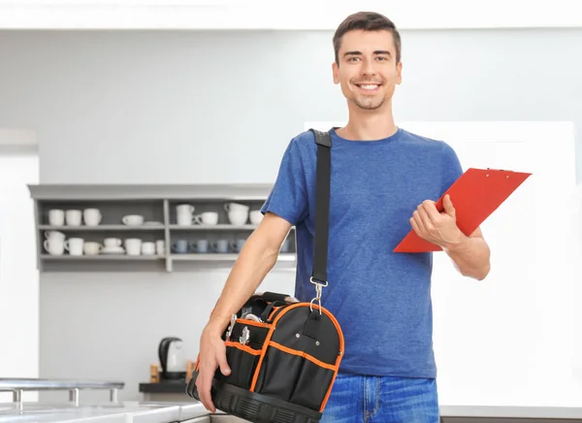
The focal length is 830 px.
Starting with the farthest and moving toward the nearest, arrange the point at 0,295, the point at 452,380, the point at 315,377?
the point at 0,295 → the point at 452,380 → the point at 315,377

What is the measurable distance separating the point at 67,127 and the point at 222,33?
1145 mm

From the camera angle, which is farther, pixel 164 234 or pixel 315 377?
pixel 164 234

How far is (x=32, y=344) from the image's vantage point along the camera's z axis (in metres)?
6.42

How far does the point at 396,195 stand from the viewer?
1452mm

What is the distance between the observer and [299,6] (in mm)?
5051

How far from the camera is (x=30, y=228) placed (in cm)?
654

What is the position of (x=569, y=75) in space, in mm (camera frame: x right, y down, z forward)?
(1713, -837, 5074)

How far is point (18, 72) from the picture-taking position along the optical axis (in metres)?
5.26

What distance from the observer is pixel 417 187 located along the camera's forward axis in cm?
146

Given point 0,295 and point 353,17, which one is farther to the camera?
point 0,295

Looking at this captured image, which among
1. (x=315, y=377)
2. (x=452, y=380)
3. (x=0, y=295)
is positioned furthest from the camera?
(x=0, y=295)

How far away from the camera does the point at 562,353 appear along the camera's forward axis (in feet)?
15.9

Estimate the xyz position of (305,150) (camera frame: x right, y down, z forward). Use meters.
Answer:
(0.03, -0.11, 1.50)

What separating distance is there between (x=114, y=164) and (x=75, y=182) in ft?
0.89

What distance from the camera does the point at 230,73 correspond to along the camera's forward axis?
5.18 m

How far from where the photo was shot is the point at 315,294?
1425 mm

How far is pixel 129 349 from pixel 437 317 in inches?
74.6

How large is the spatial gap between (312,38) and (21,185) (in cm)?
283

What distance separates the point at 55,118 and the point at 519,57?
2.92 m

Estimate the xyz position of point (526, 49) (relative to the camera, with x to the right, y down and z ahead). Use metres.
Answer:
(1.45, -1.00, 5.10)

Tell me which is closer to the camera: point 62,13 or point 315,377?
point 315,377

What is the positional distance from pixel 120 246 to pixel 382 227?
382cm
